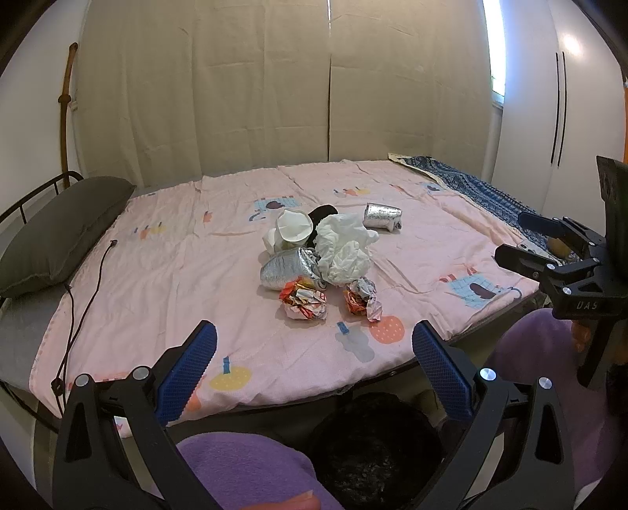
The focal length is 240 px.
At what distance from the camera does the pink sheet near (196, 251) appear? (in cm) 43.2
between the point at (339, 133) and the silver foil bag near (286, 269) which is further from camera point at (339, 133)
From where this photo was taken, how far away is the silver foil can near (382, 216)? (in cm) 47.5
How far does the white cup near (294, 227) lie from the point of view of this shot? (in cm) 32.5
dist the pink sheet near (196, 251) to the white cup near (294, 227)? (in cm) 23.2
